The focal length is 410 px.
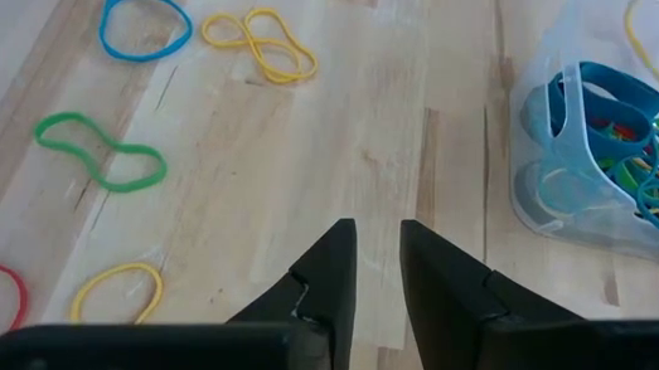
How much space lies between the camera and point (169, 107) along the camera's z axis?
253mm

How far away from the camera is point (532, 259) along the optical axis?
0.801 feet

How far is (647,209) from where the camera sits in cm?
20.9

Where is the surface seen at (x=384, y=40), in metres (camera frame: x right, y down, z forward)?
(0.041, -0.106, 0.297)

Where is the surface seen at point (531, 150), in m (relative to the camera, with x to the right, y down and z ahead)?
(0.128, -0.022, 0.254)

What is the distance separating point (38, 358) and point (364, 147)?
233mm

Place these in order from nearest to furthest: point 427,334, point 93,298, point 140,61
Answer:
point 427,334 < point 93,298 < point 140,61

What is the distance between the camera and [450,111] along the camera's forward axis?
27.9 cm

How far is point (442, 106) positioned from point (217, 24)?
0.544 ft

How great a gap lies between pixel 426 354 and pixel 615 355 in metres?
0.055

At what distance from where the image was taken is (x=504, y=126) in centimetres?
28.0

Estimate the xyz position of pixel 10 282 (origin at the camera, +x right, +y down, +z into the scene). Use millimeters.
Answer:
(-154, 47, 206)

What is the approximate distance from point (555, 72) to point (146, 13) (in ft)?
0.872

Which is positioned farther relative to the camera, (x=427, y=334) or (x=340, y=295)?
(x=427, y=334)

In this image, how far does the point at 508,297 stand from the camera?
66 millimetres

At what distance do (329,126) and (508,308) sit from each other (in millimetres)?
210

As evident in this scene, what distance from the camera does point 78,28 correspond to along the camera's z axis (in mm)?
267

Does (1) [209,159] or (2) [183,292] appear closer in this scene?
(2) [183,292]

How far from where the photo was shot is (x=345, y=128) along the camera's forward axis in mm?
264

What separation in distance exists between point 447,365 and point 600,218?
0.189m

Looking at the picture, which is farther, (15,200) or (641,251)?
(641,251)

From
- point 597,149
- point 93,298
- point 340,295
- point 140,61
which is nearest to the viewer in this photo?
point 340,295

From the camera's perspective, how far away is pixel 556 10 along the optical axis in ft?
1.097
